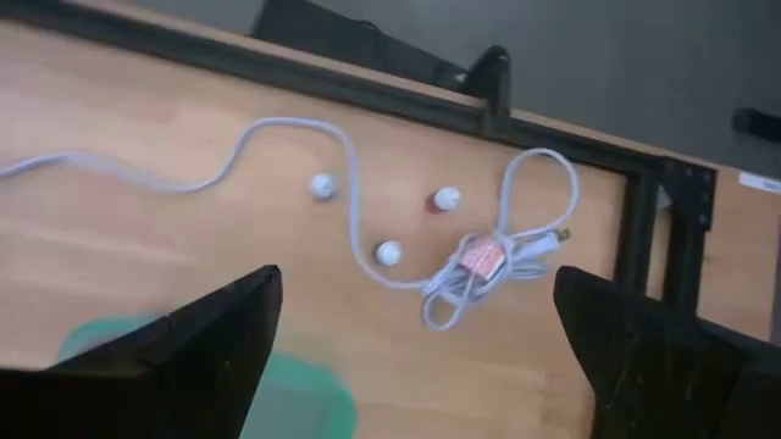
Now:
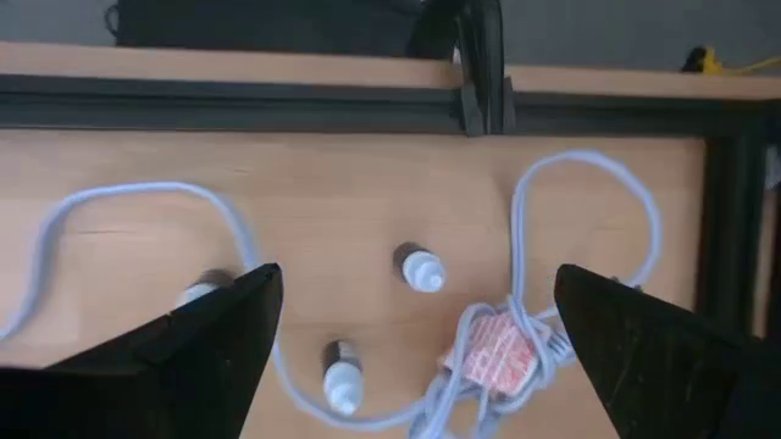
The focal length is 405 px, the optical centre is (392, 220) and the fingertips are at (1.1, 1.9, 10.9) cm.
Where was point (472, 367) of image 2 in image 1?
[466, 257]
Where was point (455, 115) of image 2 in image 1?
[478, 122]
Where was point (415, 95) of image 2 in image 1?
[458, 107]
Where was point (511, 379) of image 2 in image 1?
[488, 266]
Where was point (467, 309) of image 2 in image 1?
[467, 234]
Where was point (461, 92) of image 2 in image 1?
[484, 111]
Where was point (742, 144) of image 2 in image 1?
[643, 179]
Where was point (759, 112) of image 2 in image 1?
[654, 162]
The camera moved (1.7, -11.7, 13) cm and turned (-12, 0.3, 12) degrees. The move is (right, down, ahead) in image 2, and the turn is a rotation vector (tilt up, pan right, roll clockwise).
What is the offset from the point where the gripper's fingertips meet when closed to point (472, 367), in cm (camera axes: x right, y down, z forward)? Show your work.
In image 1: (466, 257)
Lens distortion: small
Without the rotation = (466, 257) rotated by (12, -0.3, -12) degrees = (462, 156)
Parallax in y = 156 - 367 = -211 px
Pixels from centre = 156 - 220 = -64 px
Depth = (focal length * move down - pixels from centre * move ahead) / parallax = (405 * (-11.7) - (-64) * 13) / (-211) = (-4738.5 - (-832)) / (-211) = -3906.5 / (-211) = 18.5 cm
Right of the camera = (x - centre x) * depth / focal length = (472 - 392) * 18.5 / 405 = 3.7 cm
Down from the camera = (y - centre y) * depth / focal length = (367 - 220) * 18.5 / 405 = 6.7 cm
Offset = (right, down, depth) - fingertips = (3.7, 6.7, 18.5) - (1.1, 1.9, 10.9) = (2.6, 4.8, 7.6) cm
Between the fingers? no
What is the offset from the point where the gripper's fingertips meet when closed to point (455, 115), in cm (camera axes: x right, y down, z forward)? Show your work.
In image 1: (478, 122)
Lens distortion: small
Without the rotation = (478, 122) rotated by (12, -0.3, -12) degrees = (449, 9)
Parallax in y = 9 - 115 = -106 px
Pixels from centre = 9 - 220 = -211 px
Depth = (focal length * move down - pixels from centre * move ahead) / parallax = (405 * (-11.7) - (-211) * 13) / (-106) = (-4738.5 - (-2743)) / (-106) = -1995.5 / (-106) = 18.8 cm
Right of the camera = (x - centre x) * depth / focal length = (455 - 392) * 18.8 / 405 = 2.9 cm
Down from the camera = (y - centre y) * depth / focal length = (115 - 220) * 18.8 / 405 = -4.9 cm
Offset = (right, down, depth) - fingertips = (2.9, -4.9, 18.8) - (1.1, 1.9, 10.9) = (1.8, -6.8, 7.9) cm
Between the fingers? no
